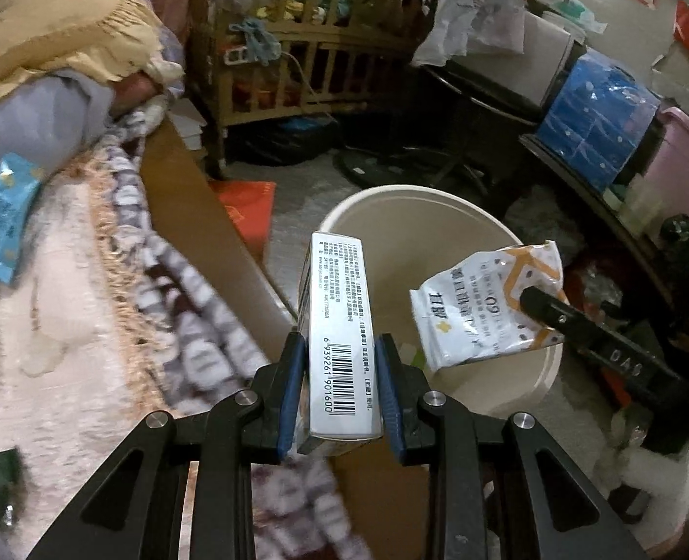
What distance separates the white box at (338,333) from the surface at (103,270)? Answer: roughly 19.5 centimeters
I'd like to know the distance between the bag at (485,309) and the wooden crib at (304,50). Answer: roughly 96.0 centimeters
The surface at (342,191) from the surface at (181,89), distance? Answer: roughly 66.4 centimeters
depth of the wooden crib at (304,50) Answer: roughly 74.6 centimeters
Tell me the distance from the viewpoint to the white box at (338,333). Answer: roughly 11.9 centimeters
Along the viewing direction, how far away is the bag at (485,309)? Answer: roughly 19.0 centimeters
